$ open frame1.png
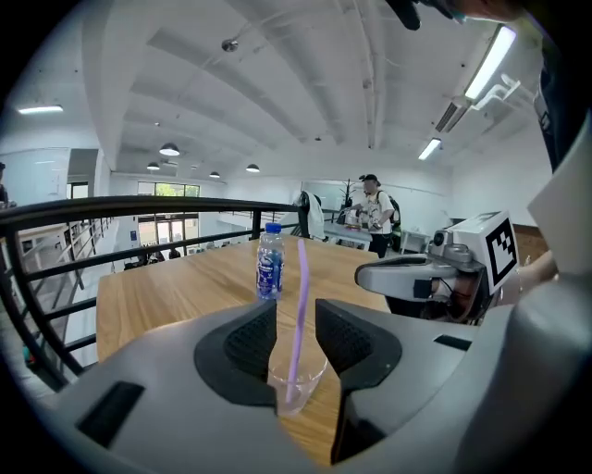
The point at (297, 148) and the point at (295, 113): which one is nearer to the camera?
point at (295, 113)
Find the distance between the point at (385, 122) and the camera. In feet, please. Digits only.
9.2
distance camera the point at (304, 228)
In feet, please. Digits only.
4.1
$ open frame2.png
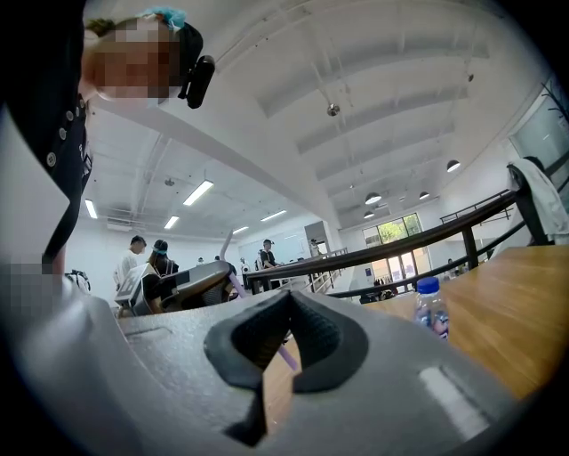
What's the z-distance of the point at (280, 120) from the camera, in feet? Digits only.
8.0
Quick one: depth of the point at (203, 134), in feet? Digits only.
3.1
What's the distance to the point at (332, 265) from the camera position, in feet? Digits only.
2.6
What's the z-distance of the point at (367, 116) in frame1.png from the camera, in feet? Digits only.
8.5
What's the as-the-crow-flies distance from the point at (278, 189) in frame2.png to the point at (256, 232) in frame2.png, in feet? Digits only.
15.7
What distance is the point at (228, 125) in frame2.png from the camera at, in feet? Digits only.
4.0
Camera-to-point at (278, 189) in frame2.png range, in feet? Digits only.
7.1
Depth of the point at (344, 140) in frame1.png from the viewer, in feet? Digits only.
14.4
